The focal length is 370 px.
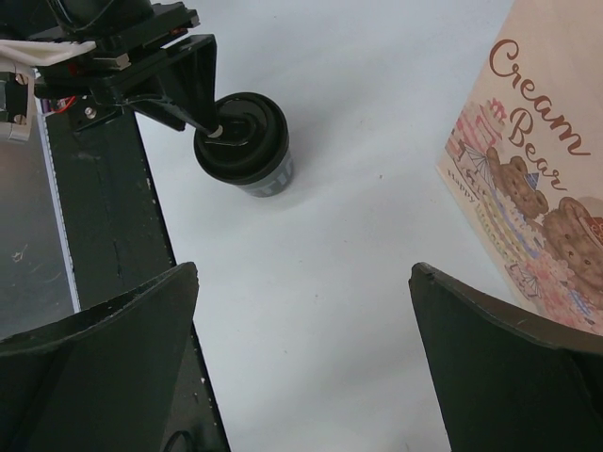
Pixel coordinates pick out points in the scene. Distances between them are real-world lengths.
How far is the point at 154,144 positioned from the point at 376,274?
0.31m

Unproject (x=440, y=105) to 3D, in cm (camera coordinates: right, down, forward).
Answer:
(14.9, -13.5, 40.5)

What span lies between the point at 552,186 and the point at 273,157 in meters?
0.20

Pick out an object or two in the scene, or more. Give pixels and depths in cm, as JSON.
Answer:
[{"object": "black rail", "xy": [104, 235], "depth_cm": 43.4}, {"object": "lidded coffee cup", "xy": [243, 141], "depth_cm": 31.8}]

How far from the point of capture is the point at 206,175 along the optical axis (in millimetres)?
434

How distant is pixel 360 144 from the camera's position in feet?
1.35

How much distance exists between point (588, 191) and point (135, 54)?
0.27 m

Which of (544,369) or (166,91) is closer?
(544,369)

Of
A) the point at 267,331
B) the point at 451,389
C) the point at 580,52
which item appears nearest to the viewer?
the point at 451,389

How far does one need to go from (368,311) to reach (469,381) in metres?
0.28

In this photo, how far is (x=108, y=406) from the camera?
84 millimetres

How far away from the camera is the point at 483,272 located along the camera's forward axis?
14.12 inches

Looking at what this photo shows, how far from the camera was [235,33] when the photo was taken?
47.4cm

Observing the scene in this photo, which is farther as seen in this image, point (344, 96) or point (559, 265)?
point (344, 96)

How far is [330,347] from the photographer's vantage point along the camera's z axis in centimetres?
36.6

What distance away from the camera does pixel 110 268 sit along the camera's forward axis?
42.2 centimetres

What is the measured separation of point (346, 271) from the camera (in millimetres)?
381

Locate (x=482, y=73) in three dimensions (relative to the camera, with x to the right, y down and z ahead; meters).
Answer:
(0.116, -0.101, 0.238)
